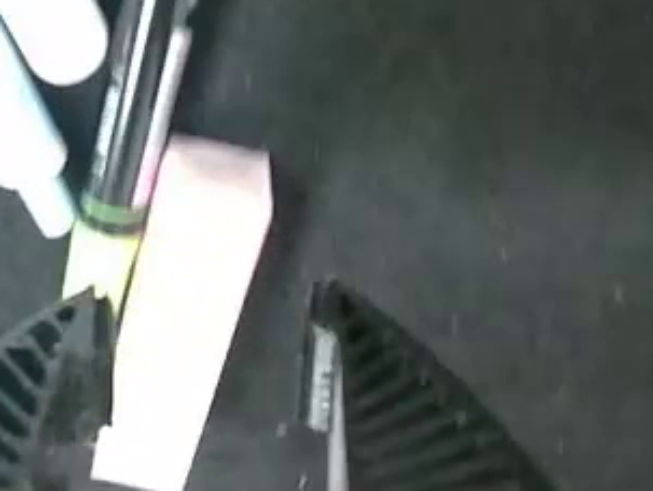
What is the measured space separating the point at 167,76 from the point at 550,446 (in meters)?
0.096

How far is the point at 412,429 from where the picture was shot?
0.106m

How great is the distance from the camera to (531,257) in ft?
0.506

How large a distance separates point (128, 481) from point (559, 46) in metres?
0.099

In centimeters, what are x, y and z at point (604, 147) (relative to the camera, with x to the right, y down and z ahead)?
(3.8, -1.4, 14.4)

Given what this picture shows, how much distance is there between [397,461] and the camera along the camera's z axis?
0.337 feet

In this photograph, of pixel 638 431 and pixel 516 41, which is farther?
pixel 638 431

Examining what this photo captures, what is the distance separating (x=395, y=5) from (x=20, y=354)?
2.61 inches

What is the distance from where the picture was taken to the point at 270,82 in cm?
13.6

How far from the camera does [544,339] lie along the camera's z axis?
163 millimetres

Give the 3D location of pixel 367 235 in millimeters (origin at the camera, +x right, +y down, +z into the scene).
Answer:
(6, -2, 152)

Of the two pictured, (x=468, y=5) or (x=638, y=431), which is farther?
(x=638, y=431)

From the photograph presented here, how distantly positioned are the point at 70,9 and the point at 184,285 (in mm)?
43

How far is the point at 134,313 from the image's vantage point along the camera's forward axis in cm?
14.6

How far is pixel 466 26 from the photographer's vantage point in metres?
0.133

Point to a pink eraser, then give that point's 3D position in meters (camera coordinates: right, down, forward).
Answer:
(188, 293), at (-0.020, 0.007, 0.142)

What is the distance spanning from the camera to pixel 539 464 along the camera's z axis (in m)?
0.179
